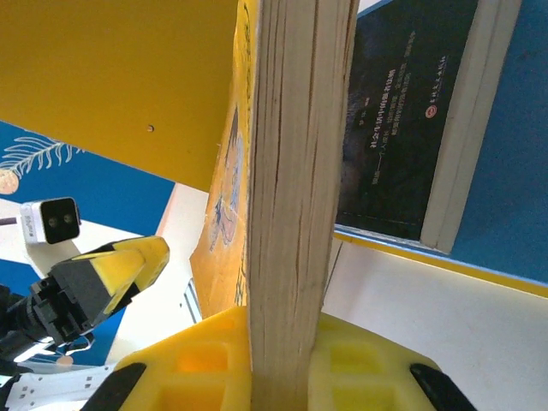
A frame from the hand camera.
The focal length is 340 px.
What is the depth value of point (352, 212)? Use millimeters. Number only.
194
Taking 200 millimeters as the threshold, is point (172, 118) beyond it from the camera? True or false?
True
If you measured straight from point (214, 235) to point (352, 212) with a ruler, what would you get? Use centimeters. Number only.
8.2
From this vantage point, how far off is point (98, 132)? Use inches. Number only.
10.6
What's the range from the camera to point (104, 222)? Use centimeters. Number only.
73.1
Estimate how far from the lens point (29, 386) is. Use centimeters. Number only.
51.6
